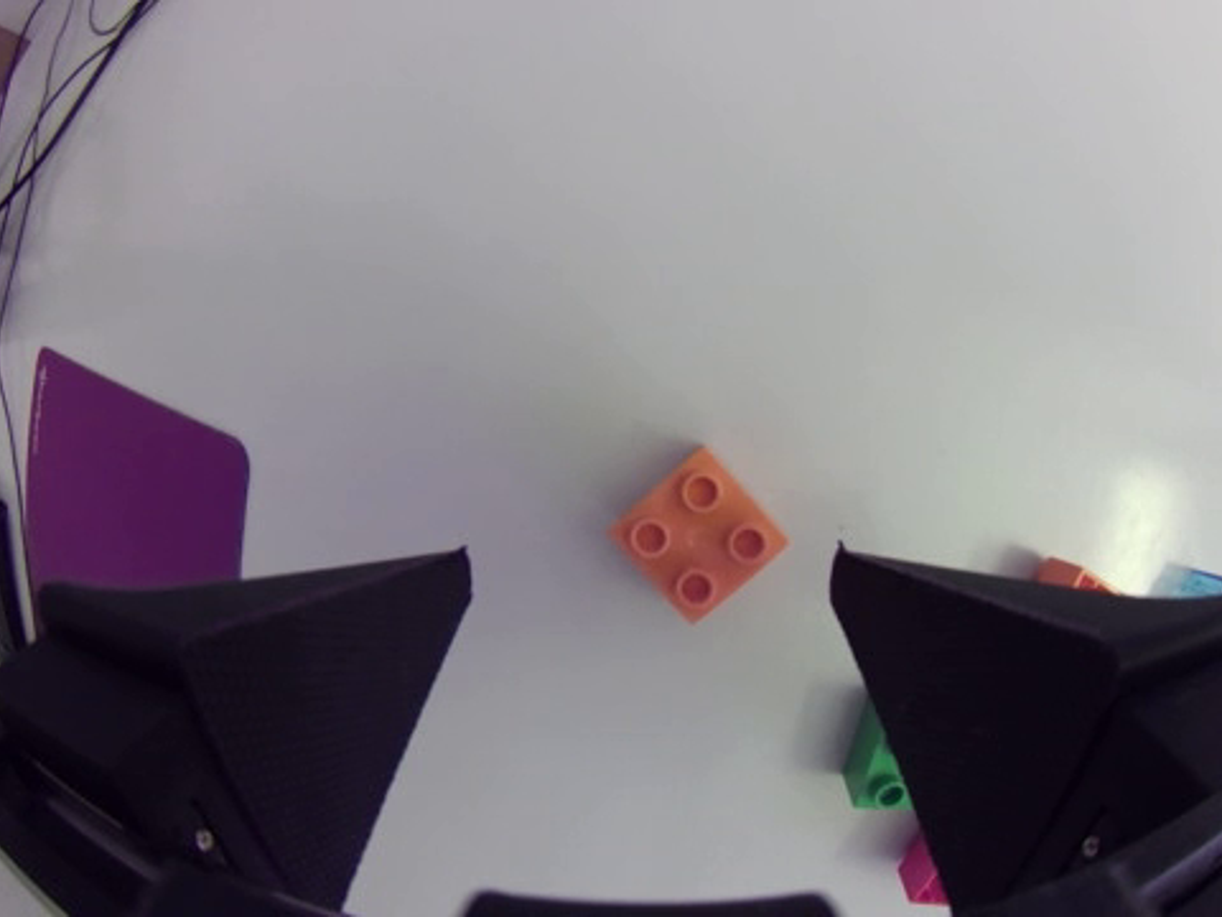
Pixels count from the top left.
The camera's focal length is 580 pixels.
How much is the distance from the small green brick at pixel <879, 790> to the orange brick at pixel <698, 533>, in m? 0.087
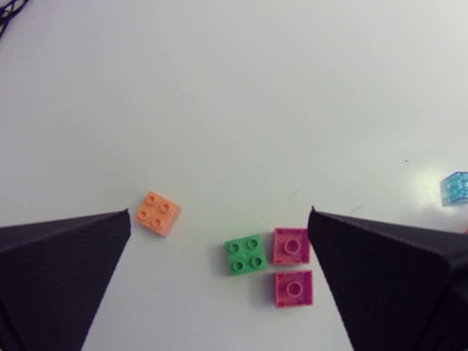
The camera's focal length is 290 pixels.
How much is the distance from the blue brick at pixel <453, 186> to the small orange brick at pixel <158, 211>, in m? 0.313
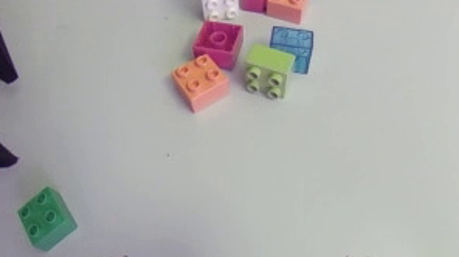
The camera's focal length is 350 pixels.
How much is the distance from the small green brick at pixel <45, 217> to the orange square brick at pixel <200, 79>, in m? 0.144
